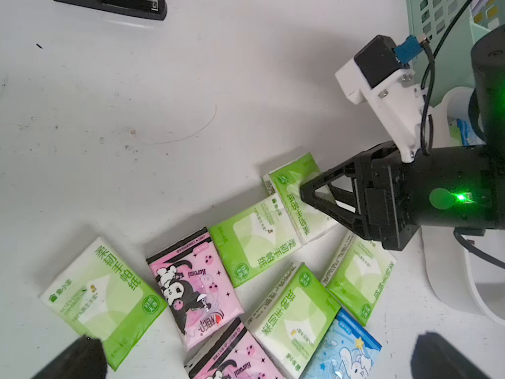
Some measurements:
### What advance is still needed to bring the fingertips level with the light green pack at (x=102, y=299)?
11 centimeters more.

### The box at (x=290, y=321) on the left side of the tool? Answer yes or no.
no

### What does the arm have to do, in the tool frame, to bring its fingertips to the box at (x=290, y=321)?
Shift 3 centimeters right, 15 centimeters down and 13 centimeters forward.

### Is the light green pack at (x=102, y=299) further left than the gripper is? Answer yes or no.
yes

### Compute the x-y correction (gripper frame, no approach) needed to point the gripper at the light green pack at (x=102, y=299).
You'd move 11 centimeters left and 10 centimeters down.

